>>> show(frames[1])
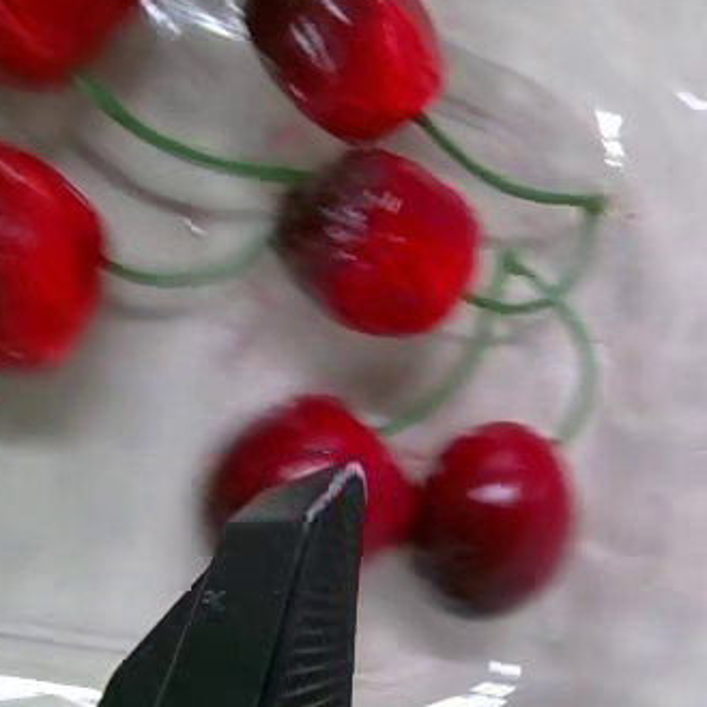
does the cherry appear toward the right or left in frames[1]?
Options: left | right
right
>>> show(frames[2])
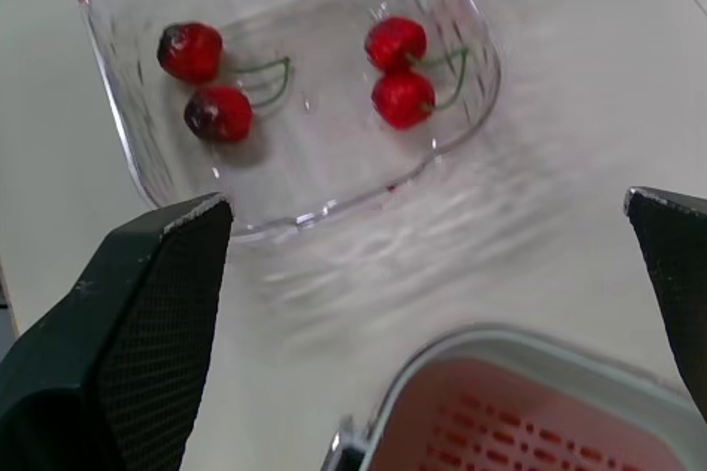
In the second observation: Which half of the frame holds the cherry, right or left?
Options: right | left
left
